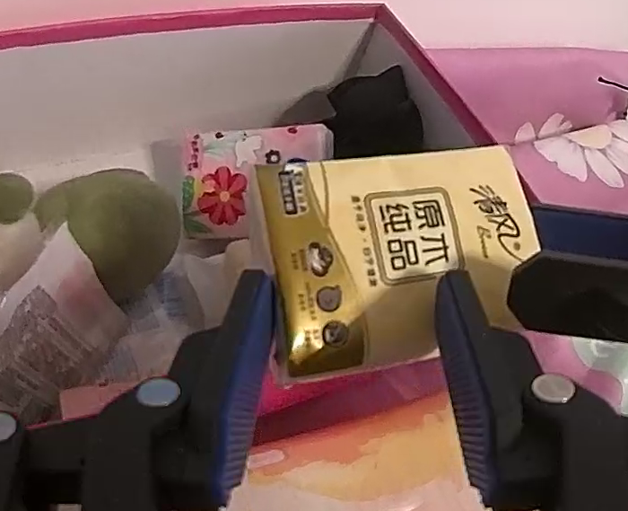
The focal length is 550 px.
1. Between the surface at column 359, row 194 and the surface at column 102, row 439, what's closest to the camera?
The surface at column 102, row 439
2. From the surface at column 531, row 424, how far is the surface at column 102, row 439? Measure in cm. Roughly is fine.
~6 centimetres
3. please estimate depth for the surface at column 513, row 406
Measure in cm. Roughly is fine.
~8 centimetres
4. Tell me the distance from the viewpoint to the surface at column 253, row 49. Measure in cm. Roughly is fine.
~25 centimetres
5. If you measured straight from the surface at column 513, row 406 to the surface at column 253, row 49 with a ruler, what would you get? Measure in cm. Roughly is fine.
~22 centimetres
6. Depth estimate for the surface at column 531, row 424, please. Measure in cm. Roughly is fine.
~8 centimetres
7. How far is the surface at column 124, row 9 from me, looking through this camera? Measure in cm. Roughly is fine.
~22 centimetres
8. What depth does the camera see the surface at column 99, row 436 at? Measure in cm. Roughly is fine.
~7 centimetres
